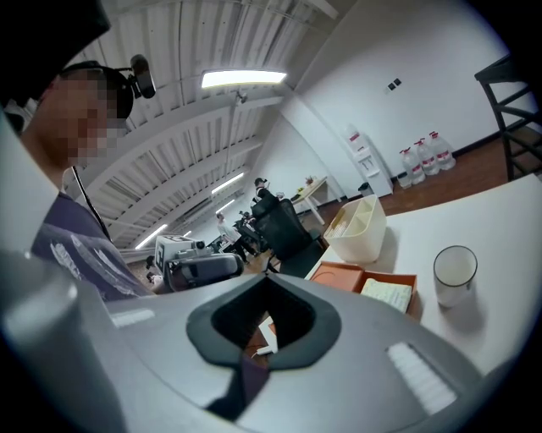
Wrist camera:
pixel column 362, row 135 depth	1.6 m.
pixel column 240, row 98 z distance from camera	1.4 m.
pixel column 366, row 128 observed depth	1.6 m.
range to pixel column 168, row 150	2.1 m.
